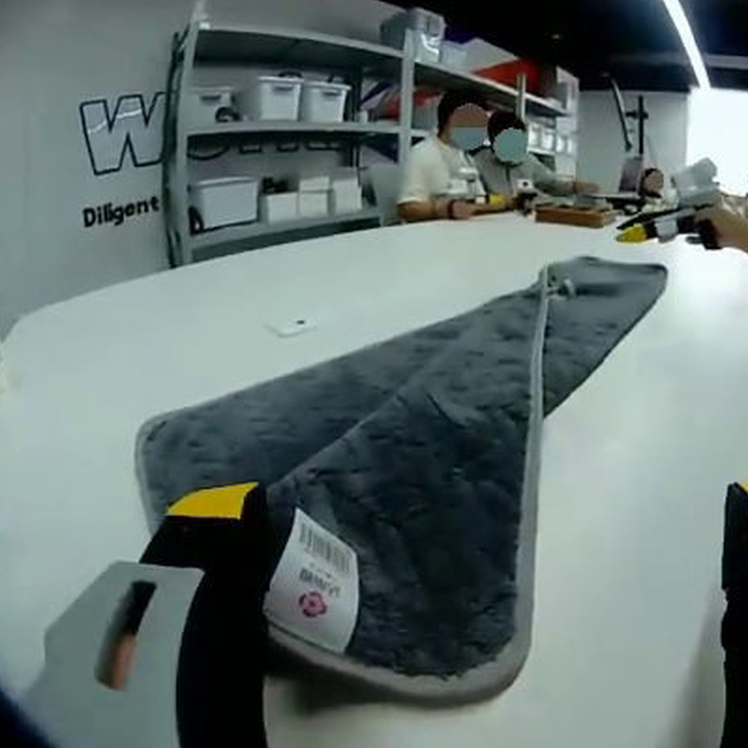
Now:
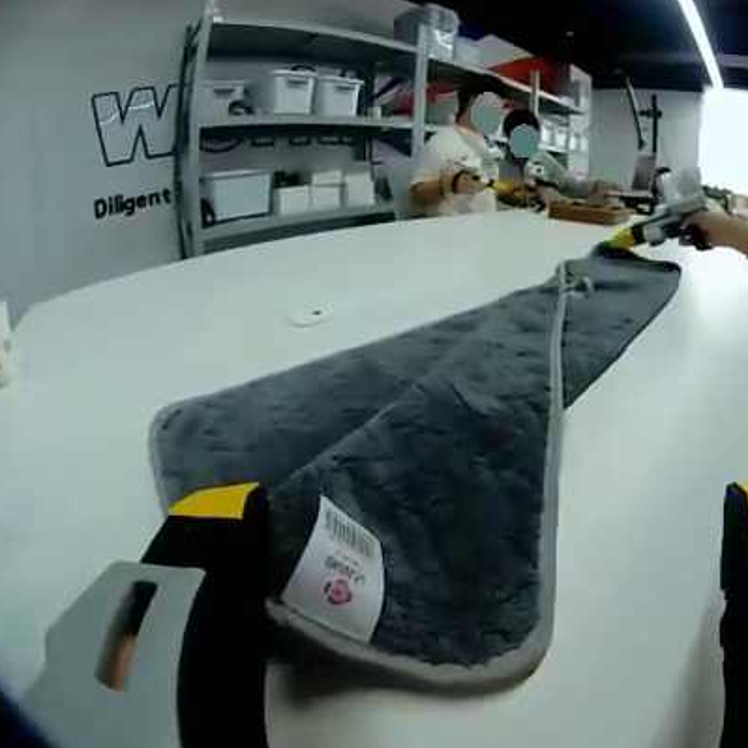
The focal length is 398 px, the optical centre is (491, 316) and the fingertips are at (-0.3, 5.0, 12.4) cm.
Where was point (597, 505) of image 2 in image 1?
[580, 514]
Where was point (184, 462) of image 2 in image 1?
[170, 473]
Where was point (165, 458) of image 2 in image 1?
[151, 470]
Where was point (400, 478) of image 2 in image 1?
[376, 490]
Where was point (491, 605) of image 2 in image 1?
[467, 617]
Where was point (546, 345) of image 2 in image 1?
[527, 352]
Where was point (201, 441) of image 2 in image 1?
[185, 453]
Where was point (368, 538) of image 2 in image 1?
[344, 551]
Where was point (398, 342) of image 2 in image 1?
[380, 351]
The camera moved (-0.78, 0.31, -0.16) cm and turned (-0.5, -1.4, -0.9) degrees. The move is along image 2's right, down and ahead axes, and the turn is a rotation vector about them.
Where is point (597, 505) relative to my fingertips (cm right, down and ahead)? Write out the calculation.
In image 1: (580, 514)
Lens distortion: too large to triangulate
Depth by eye: about 17.9 cm
Right of the camera: about 5.3 cm
Down from the camera: about 9.5 cm
From the fingertips = (right, down, depth) - fingertips = (5.3, 9.5, 17.9) - (-0.3, 5.0, 12.4) = (5.6, 4.5, 5.5) cm
Between the fingers? no
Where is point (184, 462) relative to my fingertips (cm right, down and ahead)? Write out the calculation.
In image 1: (170, 473)
Lens distortion: too large to triangulate
Depth by eye: about 16.7 cm
Right of the camera: about -17.7 cm
Down from the camera: about 8.4 cm
From the fingertips = (right, down, depth) - fingertips = (-17.7, 8.4, 16.7) - (-0.3, 5.0, 12.4) = (-17.4, 3.4, 4.3) cm
Between the fingers? no
